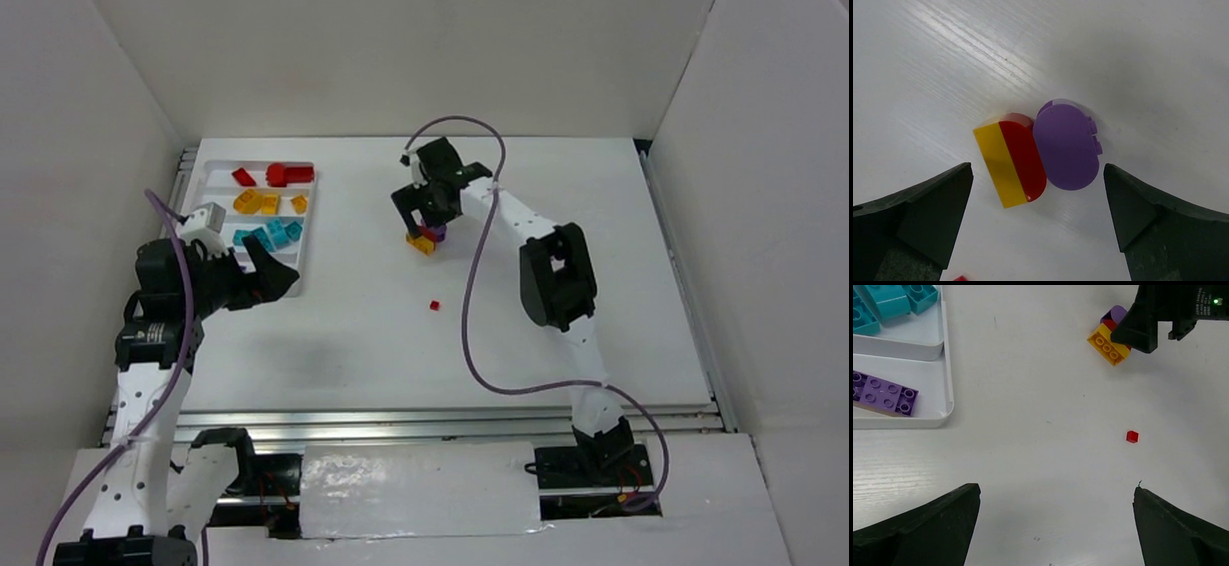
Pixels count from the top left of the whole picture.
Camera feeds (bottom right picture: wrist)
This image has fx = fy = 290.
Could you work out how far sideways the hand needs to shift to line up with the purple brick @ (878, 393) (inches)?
Left by 7.3 in

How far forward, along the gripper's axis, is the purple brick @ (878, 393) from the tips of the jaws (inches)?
5.9 in

